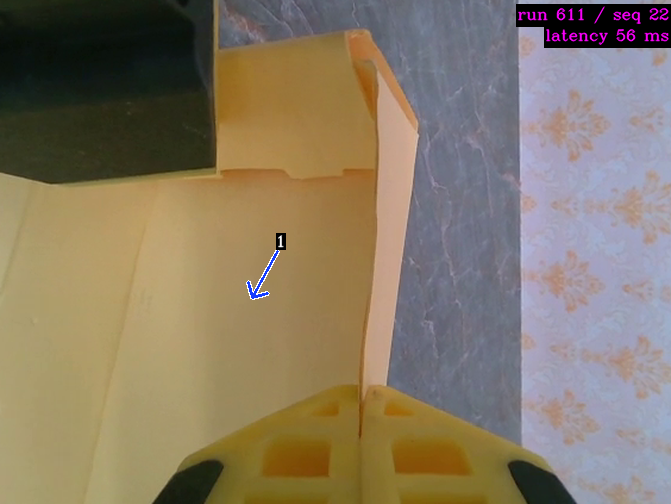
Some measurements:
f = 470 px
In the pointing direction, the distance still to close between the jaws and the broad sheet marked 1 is six centimetres.
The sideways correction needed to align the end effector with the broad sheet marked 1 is four centimetres to the left.
